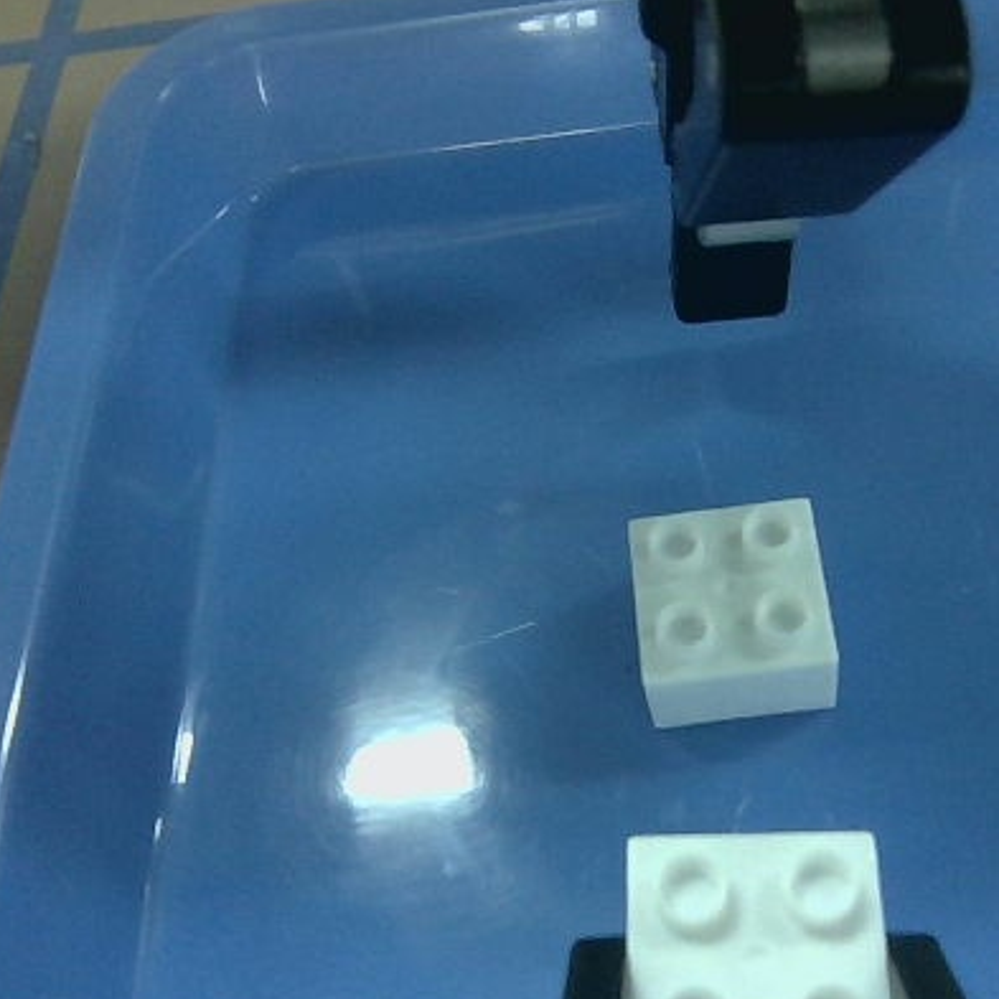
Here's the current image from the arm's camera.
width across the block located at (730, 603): 3 cm
